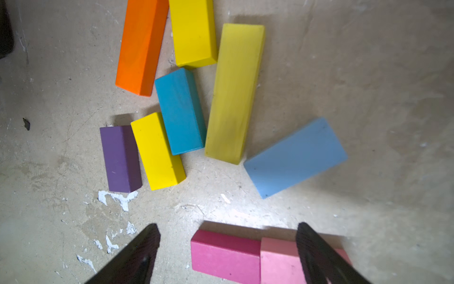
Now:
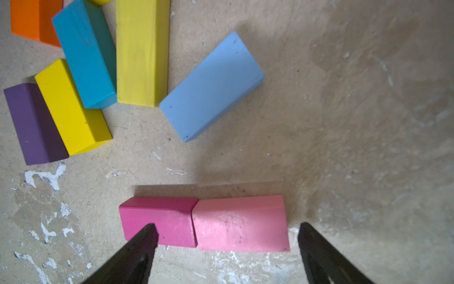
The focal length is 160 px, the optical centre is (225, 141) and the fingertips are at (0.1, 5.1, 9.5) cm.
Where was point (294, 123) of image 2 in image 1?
[364, 193]
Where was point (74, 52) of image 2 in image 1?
[170, 109]
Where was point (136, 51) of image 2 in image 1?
[228, 117]
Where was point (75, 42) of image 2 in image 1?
[173, 102]
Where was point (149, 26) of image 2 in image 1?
[244, 100]
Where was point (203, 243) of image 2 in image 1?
[266, 280]
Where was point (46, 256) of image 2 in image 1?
[106, 264]
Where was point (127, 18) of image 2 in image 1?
[224, 92]
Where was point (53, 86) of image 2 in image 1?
[146, 133]
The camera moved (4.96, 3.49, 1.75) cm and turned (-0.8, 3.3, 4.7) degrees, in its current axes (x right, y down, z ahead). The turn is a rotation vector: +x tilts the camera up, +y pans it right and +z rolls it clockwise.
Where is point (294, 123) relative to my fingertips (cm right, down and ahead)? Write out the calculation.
In image 1: (364, 193)
Lens distortion: small
With the camera's turn undone = (364, 193) rotated by (0.8, -3.3, -4.7) degrees = (352, 178)
Shift in x = 352 - 294 = 58 px
Pixels from centre = 352 - 225 = 127 px
Depth = (focal length × move right - pixels from centre × move ahead) / shift = (160 × 4.96 - 127 × 1.75) / 58 = (793.6 - 222.25) / 58 = 571.35 / 58 = 9.9 cm
Right of the camera = (x - centre x) × depth / focal length = (294 - 225) × 9.9 / 160 = 4.3 cm
Down from the camera = (y - centre y) × depth / focal length = (123 - 141) × 9.9 / 160 = -1.1 cm
Offset = (right, down, depth) - fingertips = (4.3, -1.1, 9.9) - (0.1, 5.1, 9.5) = (4.2, -6.2, 0.4) cm
Would closing now pinch that exact spot? no
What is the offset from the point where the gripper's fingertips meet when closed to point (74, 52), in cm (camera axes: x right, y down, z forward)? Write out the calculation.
In image 1: (170, 109)
Lens distortion: small
With the camera's turn undone = (170, 109) rotated by (0.8, -3.3, -4.7) degrees = (157, 111)
Shift in x = 157 - 74 = 83 px
Pixels from centre = 157 - 225 = -68 px
Depth = (focal length × move right - pixels from centre × move ahead) / shift = (160 × 4.96 - (-68) × 1.75) / 83 = (793.6 - (-119)) / 83 = 912.6 / 83 = 11.0 cm
Right of the camera ≈ -10.4 cm
Down from the camera ≈ -5.7 cm
Offset = (right, down, depth) - fingertips = (-10.4, -5.7, 11.0) - (0.1, 5.1, 9.5) = (-10.5, -10.8, 1.5) cm
Would closing now pinch that exact spot? no
